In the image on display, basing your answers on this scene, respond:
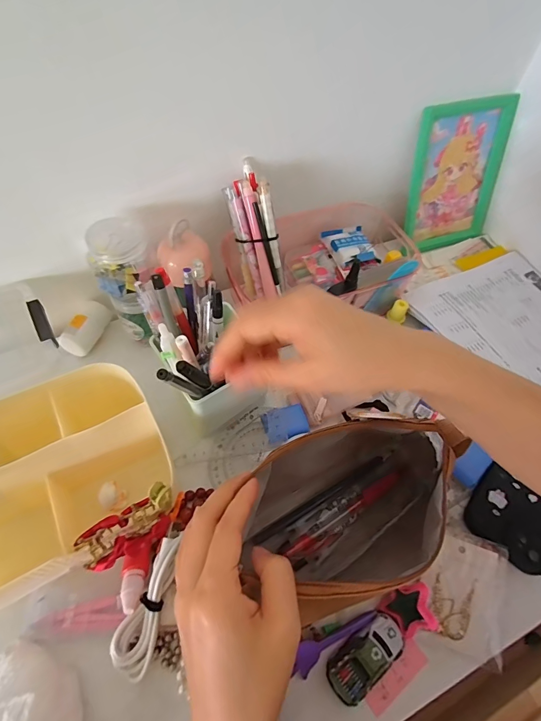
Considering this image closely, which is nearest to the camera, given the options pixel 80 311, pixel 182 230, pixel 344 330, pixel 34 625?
pixel 344 330

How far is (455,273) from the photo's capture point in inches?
20.46

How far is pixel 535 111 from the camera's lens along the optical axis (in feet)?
1.422

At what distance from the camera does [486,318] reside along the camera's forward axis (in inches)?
18.10

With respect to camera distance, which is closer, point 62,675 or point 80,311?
point 62,675

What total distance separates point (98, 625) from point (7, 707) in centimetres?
6.2

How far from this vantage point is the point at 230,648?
0.183 m

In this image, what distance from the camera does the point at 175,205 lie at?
1.361 feet

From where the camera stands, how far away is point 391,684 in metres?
0.280

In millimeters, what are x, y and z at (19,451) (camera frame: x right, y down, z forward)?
(-228, 82, 337)

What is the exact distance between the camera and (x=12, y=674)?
254 millimetres

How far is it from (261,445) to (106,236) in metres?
0.257

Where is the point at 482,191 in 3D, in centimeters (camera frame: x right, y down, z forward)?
(30.2, -24.1, 52.9)

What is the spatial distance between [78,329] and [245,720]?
0.369 metres

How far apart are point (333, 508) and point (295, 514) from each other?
0.034m

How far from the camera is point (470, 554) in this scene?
316 millimetres

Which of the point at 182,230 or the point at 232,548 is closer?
the point at 232,548

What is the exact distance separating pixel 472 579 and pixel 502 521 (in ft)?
0.213

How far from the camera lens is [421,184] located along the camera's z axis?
486 millimetres

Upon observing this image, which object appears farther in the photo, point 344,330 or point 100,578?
point 100,578

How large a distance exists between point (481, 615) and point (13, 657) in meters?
0.352

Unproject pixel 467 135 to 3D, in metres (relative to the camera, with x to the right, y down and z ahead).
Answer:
(0.249, -0.285, 0.470)

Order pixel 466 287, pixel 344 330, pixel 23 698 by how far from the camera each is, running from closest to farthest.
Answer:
pixel 344 330 < pixel 23 698 < pixel 466 287
